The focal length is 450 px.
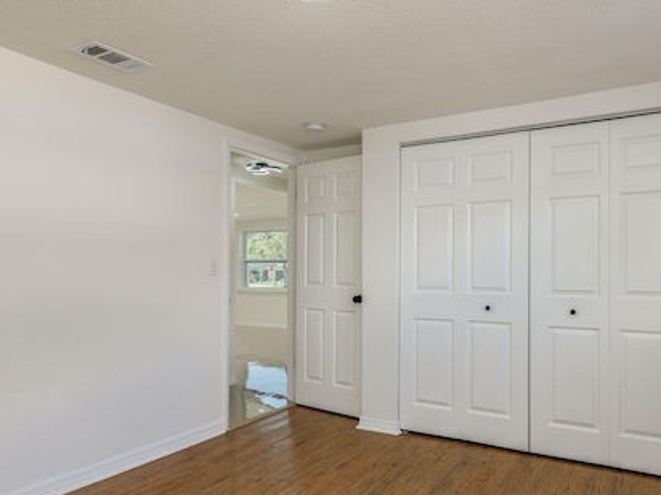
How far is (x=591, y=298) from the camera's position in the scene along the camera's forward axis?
104 inches

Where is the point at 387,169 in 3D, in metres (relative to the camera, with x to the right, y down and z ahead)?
(0.47, -0.61, 3.51)

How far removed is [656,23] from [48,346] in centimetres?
346

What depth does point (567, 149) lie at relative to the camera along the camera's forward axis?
2.78m

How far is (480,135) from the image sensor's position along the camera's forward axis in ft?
10.3

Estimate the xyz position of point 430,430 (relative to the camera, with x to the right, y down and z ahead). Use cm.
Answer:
(77, 139, 325)

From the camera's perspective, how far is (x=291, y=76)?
2.70 meters

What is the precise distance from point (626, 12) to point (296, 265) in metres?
3.15

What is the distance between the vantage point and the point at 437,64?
95.9 inches

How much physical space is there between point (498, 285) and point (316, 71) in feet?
5.97

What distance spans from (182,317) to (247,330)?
6213 millimetres

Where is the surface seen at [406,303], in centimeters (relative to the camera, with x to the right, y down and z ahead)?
(61, 44, 342)

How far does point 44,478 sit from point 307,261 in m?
2.32

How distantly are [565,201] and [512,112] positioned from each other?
707 mm

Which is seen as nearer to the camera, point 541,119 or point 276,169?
point 541,119

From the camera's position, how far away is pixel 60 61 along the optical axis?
2.70 metres

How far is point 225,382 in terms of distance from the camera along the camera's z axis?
11.8ft

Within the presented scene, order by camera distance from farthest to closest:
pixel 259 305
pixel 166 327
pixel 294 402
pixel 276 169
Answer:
pixel 259 305 > pixel 276 169 > pixel 294 402 > pixel 166 327

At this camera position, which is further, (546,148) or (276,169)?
(276,169)

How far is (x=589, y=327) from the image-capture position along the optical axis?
2.64m

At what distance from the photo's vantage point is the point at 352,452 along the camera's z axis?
3.03 m

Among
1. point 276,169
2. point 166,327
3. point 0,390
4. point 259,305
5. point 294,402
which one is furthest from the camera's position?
point 259,305

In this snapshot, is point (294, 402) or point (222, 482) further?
point (294, 402)
